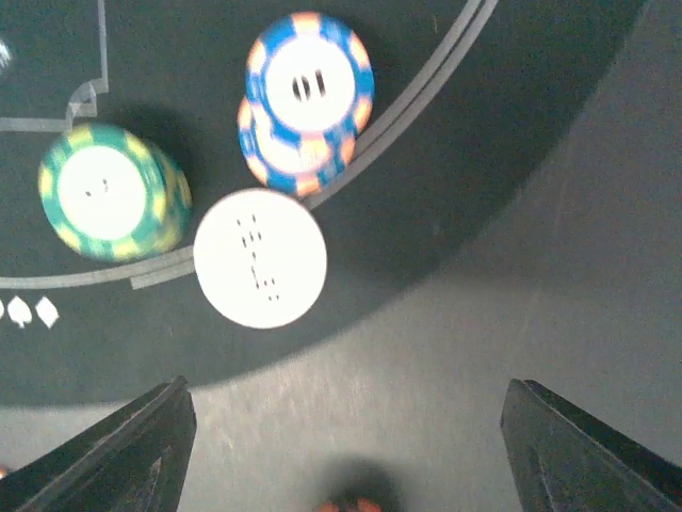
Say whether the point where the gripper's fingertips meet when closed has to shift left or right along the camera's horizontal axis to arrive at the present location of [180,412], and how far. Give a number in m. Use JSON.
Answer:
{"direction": "left", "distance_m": 0.037}

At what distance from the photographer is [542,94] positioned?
0.143m

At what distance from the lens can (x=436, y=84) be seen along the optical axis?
143 millimetres

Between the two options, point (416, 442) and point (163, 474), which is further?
point (416, 442)

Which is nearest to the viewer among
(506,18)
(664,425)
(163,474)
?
(163,474)

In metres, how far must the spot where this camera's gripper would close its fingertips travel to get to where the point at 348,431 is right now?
0.076

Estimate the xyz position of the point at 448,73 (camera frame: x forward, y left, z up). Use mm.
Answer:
(142, -38, 63)

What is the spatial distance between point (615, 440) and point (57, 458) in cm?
8.3

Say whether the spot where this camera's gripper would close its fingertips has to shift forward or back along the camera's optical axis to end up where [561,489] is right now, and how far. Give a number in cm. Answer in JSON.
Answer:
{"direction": "back", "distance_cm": 2.3}

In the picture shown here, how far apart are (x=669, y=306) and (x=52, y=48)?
0.788 feet

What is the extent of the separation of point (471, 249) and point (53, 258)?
0.506 feet

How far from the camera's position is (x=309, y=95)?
0.131 metres

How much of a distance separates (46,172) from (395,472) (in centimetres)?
16.4

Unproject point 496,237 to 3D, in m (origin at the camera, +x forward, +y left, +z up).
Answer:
(0.151, -0.058, 0.007)

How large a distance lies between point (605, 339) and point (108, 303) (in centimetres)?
18.8

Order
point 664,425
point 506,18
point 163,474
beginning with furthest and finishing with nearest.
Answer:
point 664,425, point 506,18, point 163,474

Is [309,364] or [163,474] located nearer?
[163,474]

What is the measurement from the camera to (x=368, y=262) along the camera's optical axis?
0.152m

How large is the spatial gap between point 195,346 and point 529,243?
5.10 inches

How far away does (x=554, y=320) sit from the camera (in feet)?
0.509

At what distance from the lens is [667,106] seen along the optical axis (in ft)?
0.469

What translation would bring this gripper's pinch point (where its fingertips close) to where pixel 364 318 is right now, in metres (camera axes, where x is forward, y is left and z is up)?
(0.060, -0.008, 0.011)

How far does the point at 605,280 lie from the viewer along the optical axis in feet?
0.500

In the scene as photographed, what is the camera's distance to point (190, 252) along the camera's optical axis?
0.152 m

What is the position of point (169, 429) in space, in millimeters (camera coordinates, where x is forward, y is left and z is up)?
(84, 34, -35)

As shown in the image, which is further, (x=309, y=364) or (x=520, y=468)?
(x=309, y=364)

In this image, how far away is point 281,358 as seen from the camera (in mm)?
158
